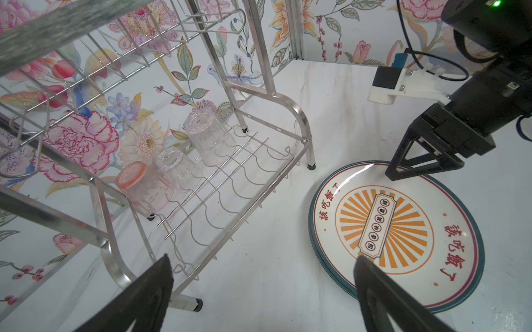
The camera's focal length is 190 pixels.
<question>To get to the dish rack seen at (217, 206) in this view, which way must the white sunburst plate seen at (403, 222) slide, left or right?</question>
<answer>left</answer>
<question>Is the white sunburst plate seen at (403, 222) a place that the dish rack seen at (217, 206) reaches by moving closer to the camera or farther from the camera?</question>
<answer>closer</answer>
